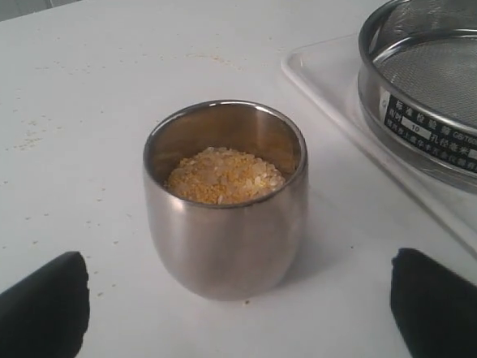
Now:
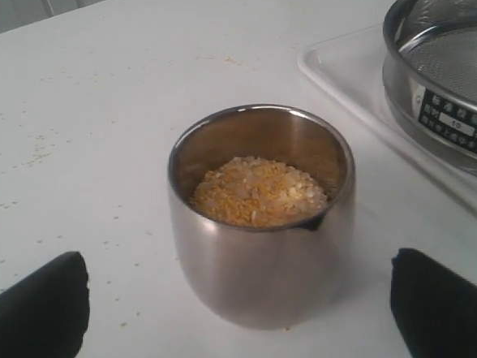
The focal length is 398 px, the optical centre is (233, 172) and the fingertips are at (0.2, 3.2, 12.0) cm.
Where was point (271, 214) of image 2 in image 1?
[236, 199]
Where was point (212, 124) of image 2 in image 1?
[186, 116]
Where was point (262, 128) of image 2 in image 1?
[232, 122]
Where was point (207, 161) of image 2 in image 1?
[183, 150]
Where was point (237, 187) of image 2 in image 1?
[208, 174]
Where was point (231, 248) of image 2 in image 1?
[196, 224]
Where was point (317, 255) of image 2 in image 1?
[272, 231]
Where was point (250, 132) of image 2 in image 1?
[221, 125]
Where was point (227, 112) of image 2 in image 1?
[200, 106]
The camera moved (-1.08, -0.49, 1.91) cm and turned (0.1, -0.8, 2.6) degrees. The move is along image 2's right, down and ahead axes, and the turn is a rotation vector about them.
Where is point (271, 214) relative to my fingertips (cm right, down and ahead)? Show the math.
Same point in image 1: (236, 199)
Lens distortion: small
Without the rotation = (236, 199) rotated by (-0.1, 0.8, -2.6) degrees = (243, 199)
Shift in x = 243 - 271 = -28 px
Pixels from centre = 243 - 233 = 10 px
Depth = (focal length · move right - pixels from centre · move ahead) / shift = (398 · (-1.08) - 10 · 1.91) / (-28) = (-429.84 - 19.1) / (-28) = -448.94 / (-28) = 16.0 cm
Right of the camera = (x - centre x) · depth / focal length = (271 - 233) · 16.0 / 398 = 1.5 cm
Down from the camera = (y - centre y) · depth / focal length = (214 - 172) · 16.0 / 398 = 1.7 cm
Offset = (right, down, depth) - fingertips = (1.5, 1.7, 16.0) - (0.2, 3.2, 12.0) = (1.3, -1.5, 4.0) cm
Would closing now pinch that exact spot? no
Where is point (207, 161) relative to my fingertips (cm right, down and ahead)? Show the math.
Same point in image 1: (183, 150)
Lens distortion: small
Without the rotation = (183, 150) rotated by (-0.1, 0.8, -2.6) degrees = (188, 153)
Shift in x = 188 - 207 = -19 px
Pixels from centre = 188 - 233 = -45 px
Depth = (focal length · move right - pixels from centre · move ahead) / shift = (398 · (-1.08) - (-45) · 1.91) / (-19) = (-429.84 - (-85.95)) / (-19) = -343.89 / (-19) = 18.1 cm
Right of the camera = (x - centre x) · depth / focal length = (207 - 233) · 18.1 / 398 = -1.2 cm
Down from the camera = (y - centre y) · depth / focal length = (161 - 172) · 18.1 / 398 = -0.5 cm
Offset = (right, down, depth) - fingertips = (-1.2, -0.5, 18.1) - (0.2, 3.2, 12.0) = (-1.4, -3.7, 6.1) cm
Would closing now pinch that exact spot? no
